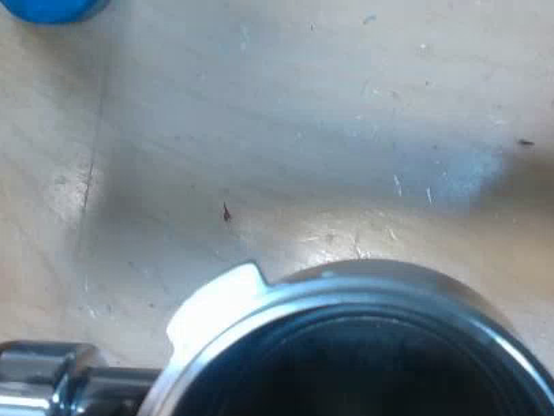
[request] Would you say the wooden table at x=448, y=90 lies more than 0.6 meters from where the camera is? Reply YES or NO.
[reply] NO.
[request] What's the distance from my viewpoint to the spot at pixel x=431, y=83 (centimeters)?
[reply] 25.8
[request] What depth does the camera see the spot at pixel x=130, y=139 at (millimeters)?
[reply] 299
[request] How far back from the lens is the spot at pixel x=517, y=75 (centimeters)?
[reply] 24.8
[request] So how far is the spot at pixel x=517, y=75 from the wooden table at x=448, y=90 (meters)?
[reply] 0.021
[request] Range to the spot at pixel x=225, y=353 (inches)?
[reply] 4.2
